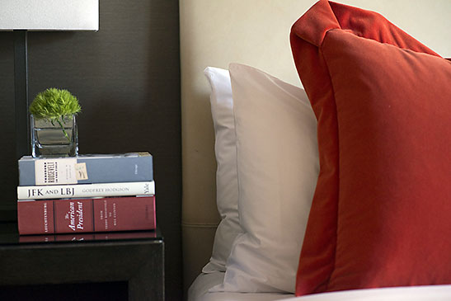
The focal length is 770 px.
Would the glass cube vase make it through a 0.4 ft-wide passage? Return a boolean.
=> True
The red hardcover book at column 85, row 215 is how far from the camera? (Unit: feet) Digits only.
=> 4.4
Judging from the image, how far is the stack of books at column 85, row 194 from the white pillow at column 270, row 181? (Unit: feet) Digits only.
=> 1.1
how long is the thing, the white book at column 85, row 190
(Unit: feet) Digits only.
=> 0.8
